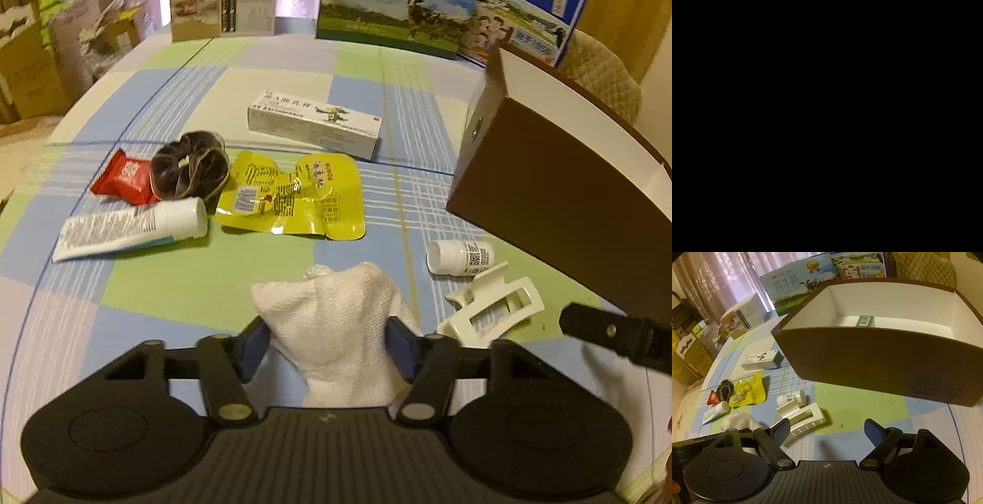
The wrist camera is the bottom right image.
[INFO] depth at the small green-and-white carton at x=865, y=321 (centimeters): 25.8
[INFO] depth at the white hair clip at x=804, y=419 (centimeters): 21.6
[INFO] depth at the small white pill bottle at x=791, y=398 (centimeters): 23.6
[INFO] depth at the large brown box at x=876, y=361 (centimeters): 17.4
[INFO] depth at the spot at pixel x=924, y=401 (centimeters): 19.3
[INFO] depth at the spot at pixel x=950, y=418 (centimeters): 16.1
